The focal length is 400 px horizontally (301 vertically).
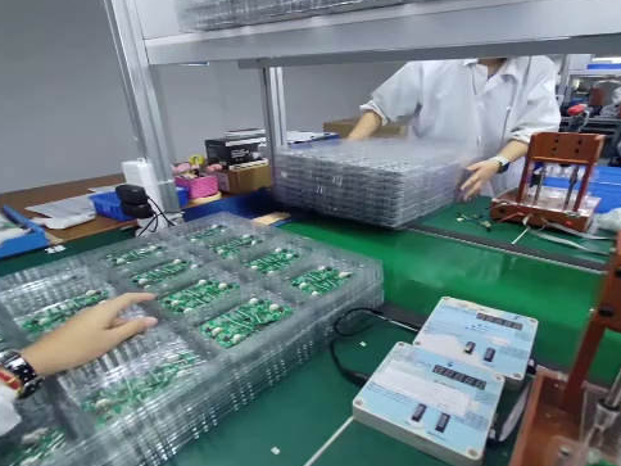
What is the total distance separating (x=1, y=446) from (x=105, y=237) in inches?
25.76

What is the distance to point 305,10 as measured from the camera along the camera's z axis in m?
0.431

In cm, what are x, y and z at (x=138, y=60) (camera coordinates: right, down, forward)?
(-31.1, -41.8, 70.2)

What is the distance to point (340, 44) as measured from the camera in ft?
1.513

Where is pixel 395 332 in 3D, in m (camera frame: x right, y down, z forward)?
(0.115, 0.172, 0.550)

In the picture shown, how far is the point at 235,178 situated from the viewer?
1.172 metres

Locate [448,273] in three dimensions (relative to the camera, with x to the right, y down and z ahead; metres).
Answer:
(0.494, 0.181, 1.430)

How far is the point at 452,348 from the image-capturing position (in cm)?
47.1

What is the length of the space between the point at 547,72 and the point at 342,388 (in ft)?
3.865

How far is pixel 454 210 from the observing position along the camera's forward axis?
101.0 centimetres

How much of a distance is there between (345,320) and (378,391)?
5.22 inches

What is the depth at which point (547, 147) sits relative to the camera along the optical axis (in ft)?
2.753

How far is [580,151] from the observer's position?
2.691 ft

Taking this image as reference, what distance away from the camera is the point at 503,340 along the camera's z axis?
0.475m

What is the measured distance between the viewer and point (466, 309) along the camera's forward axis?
530 mm
